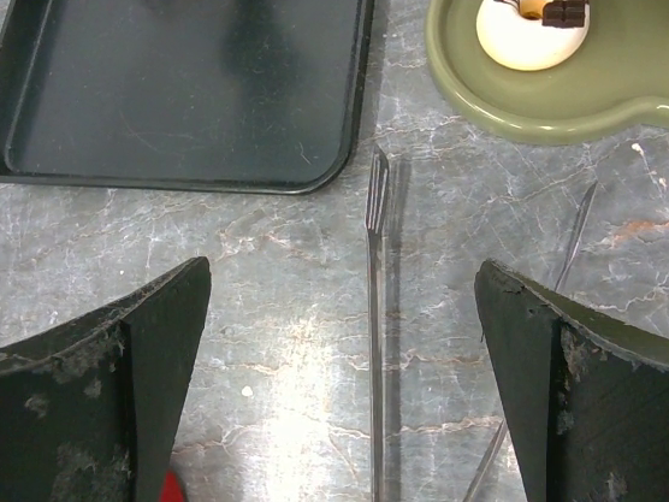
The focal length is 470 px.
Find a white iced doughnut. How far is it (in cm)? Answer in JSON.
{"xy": [534, 9], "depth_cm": 29.0}
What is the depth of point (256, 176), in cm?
34.6
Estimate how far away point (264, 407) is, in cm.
30.3
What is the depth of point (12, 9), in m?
0.429
